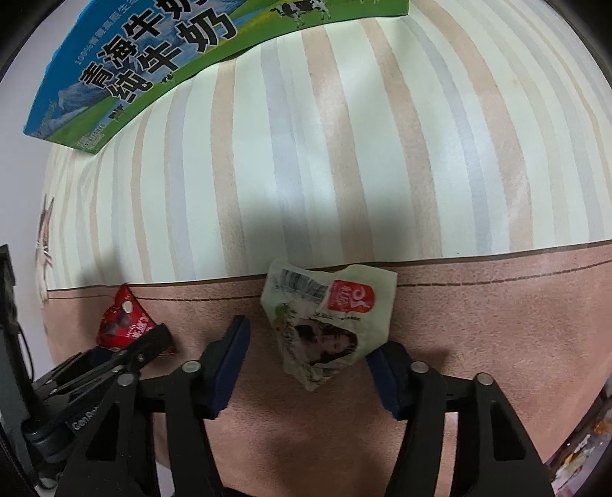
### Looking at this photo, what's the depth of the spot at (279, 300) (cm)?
10.1

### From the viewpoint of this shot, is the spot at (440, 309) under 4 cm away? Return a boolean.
false

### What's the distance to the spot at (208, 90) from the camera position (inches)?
4.1

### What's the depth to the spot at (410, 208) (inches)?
3.4

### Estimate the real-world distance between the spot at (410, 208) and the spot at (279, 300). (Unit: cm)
6.7

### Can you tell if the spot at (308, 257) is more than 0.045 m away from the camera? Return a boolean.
true

